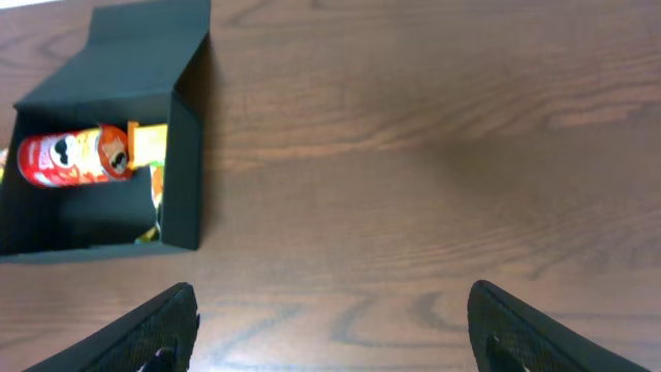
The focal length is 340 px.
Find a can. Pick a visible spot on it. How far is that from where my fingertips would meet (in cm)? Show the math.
Where the fingertips would meet: pixel (326, 307), depth ≈ 9.5 cm
Can: pixel (74, 158), depth ≈ 38.6 cm
Forward = object depth - fingertip depth = 38.6 - 9.5 = 29.1 cm
Right of the fingertips ≈ -29.3 cm
Down from the fingertips ≈ -6.5 cm
Straight-line distance = √(forward² + right² + down²) = √(29.1² + (-29.3)² + (-6.5)²) = 41.8 cm
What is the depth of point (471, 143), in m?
0.425
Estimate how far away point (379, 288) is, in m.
0.381
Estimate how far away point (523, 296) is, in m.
0.367
